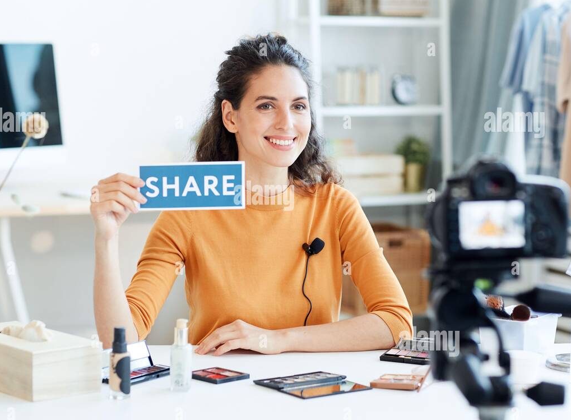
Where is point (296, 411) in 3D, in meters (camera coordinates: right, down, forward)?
(0.02, 0.34, 1.42)

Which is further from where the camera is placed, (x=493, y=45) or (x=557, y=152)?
(x=493, y=45)

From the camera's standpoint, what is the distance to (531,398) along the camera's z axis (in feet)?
3.66

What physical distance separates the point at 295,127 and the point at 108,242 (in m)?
0.58

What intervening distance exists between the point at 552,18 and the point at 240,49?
190 centimetres

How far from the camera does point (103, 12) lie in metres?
4.06

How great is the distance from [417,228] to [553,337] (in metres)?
2.76

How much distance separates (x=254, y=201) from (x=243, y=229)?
3.4 inches

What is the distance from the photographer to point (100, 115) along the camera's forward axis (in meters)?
4.10

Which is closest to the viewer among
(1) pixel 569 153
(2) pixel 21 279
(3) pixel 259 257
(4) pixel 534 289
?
(4) pixel 534 289

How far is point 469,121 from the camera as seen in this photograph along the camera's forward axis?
4451 mm

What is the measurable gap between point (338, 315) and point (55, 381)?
0.88 meters

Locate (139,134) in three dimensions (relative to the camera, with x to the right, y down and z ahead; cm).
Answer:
(-72, -37, 416)

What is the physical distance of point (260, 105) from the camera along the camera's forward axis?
2.16 m

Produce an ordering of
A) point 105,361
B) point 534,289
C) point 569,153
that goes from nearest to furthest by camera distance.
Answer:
point 534,289 < point 105,361 < point 569,153

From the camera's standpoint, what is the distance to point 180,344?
1520 mm

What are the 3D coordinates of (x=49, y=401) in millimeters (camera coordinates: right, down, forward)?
(-410, 332, 1459)

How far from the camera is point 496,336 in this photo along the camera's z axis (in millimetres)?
1050

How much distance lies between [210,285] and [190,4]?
7.98 feet

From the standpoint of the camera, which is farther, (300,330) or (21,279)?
(21,279)

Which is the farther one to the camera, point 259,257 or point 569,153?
point 569,153

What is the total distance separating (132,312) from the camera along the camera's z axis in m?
1.94

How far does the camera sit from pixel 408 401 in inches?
58.6
